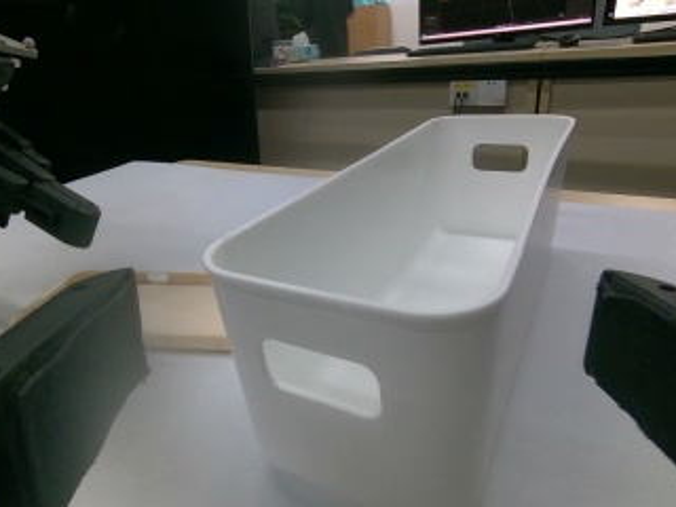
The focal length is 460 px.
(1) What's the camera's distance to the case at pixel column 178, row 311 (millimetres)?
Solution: 305 mm
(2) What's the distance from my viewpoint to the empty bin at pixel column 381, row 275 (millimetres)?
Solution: 302 mm
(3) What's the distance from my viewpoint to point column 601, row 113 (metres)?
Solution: 1.334 m
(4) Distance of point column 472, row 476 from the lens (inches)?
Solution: 5.8 in
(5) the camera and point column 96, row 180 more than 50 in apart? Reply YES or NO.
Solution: NO
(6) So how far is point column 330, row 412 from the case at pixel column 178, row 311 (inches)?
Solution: 7.4 in
